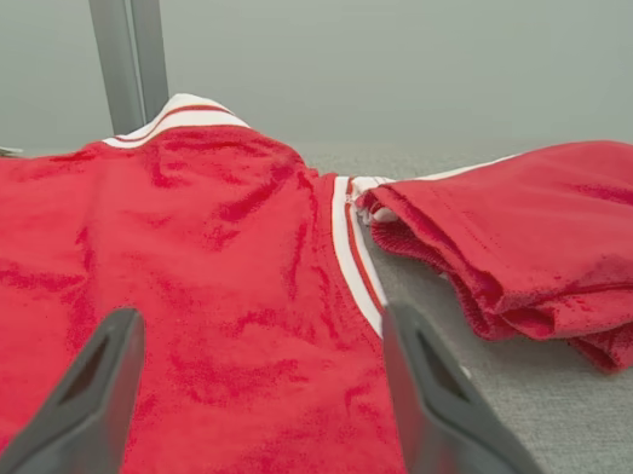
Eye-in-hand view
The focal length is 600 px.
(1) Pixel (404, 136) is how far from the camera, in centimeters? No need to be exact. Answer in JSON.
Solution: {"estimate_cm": 76}
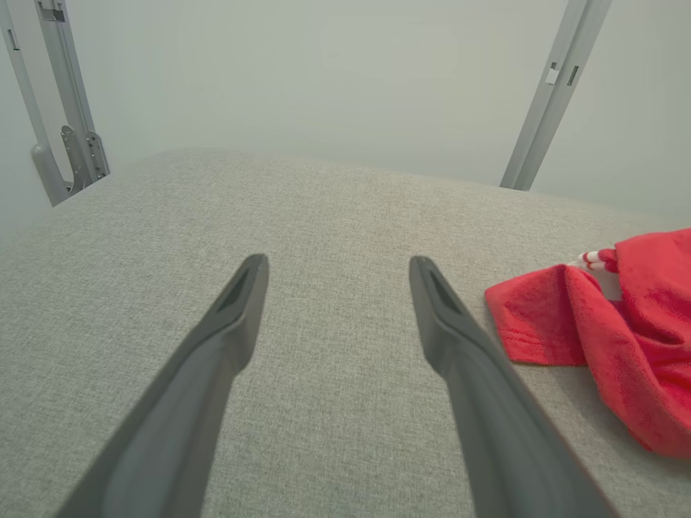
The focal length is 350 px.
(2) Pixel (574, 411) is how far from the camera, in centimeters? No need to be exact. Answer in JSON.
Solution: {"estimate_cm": 21}
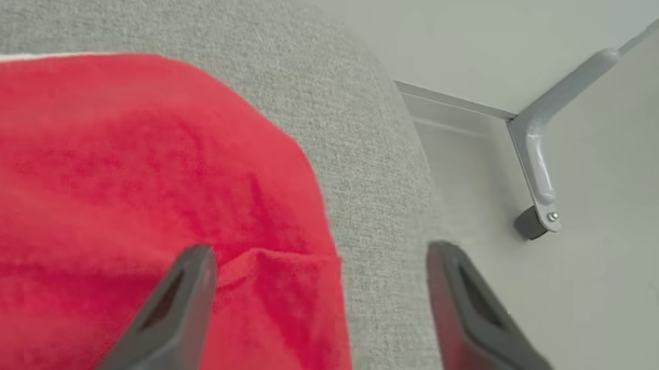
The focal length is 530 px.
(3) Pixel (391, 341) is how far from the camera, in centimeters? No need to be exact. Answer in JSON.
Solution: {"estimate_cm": 19}
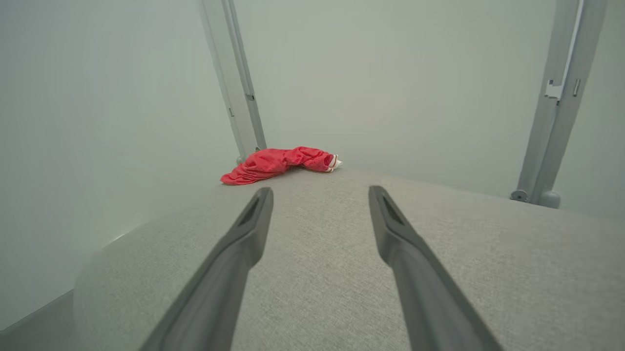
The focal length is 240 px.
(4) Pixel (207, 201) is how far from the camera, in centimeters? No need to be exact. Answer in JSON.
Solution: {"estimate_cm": 50}
